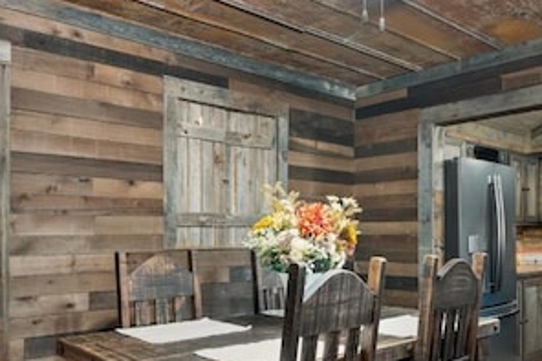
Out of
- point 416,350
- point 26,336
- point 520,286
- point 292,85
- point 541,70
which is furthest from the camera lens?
point 520,286

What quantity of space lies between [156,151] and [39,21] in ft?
2.99

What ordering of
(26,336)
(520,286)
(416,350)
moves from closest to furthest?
(416,350)
(26,336)
(520,286)

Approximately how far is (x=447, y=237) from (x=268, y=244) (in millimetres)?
2030

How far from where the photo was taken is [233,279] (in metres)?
3.75

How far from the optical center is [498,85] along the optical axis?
368 centimetres

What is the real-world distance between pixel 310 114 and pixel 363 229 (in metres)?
1.02

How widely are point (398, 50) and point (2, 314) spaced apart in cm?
280

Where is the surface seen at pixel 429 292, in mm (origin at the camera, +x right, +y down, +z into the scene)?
(663, 468, 2258)

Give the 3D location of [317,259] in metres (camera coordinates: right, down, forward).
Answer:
(0.22, 0.37, 2.53)

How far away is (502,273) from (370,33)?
2152 mm

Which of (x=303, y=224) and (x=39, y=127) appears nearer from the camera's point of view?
(x=303, y=224)

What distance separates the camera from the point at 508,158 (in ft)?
18.4

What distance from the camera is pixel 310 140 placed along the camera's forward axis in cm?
433

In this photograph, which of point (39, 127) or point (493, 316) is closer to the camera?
point (39, 127)

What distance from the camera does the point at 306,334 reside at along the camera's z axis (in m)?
1.82

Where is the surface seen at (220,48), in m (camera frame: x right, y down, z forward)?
(-0.32, -0.84, 3.73)

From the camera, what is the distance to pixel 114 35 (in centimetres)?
331

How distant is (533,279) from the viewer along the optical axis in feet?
17.2

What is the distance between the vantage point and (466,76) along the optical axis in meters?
3.88

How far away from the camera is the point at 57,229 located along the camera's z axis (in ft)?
9.87

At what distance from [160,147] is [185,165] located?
21 cm

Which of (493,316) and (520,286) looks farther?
(520,286)
